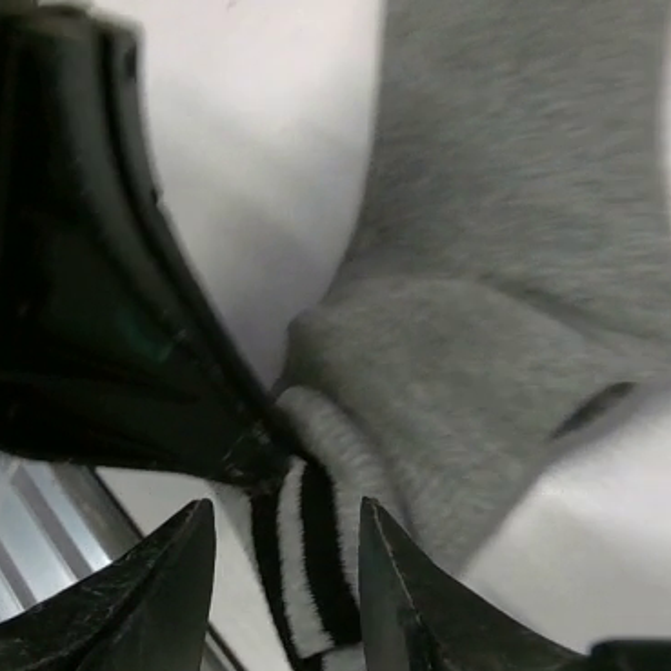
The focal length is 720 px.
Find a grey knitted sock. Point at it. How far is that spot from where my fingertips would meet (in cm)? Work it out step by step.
Where the fingertips would meet: at (283, 521), depth: about 14.9 cm
Grey knitted sock: at (510, 291), depth: about 18.8 cm
Forward = object depth - fingertip depth = 18.8 - 14.9 = 3.9 cm
Right of the fingertips: about 5.8 cm
Down from the fingertips: about -5.6 cm
Total distance = sqrt(forward^2 + right^2 + down^2) = sqrt(3.9^2 + 5.8^2 + (-5.6)^2) = 9.0 cm
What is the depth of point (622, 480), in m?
0.170
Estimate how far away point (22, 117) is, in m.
0.138
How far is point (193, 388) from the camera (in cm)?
18.2
